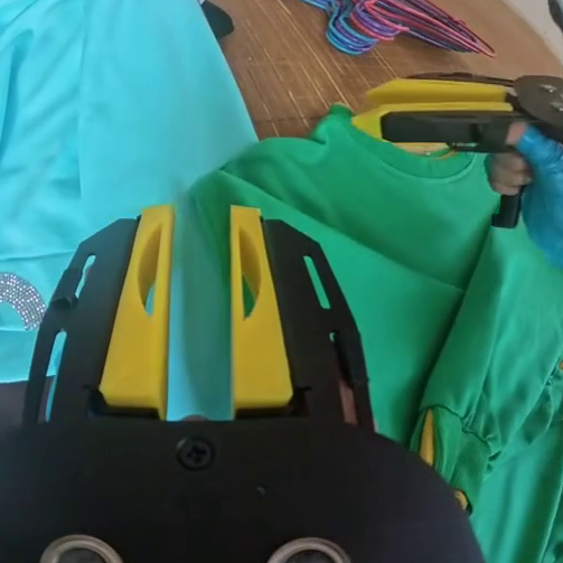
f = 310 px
[request] quick check: pixel (385, 181) or pixel (88, 148) closer to cam?
[reply] pixel (88, 148)
[request] Say whether pixel (178, 24) sits closer to the lens than pixel (451, 280) does.
[reply] yes
[request] Give me the depth of pixel (409, 406). (Unit: mm)
[reply] 205 mm
[request] What's the distance from my viewpoint to pixel (204, 268) in mm?
[reply] 176 mm
[request] What's the camera depth reading for pixel (8, 357) in mm?
[reply] 139 mm
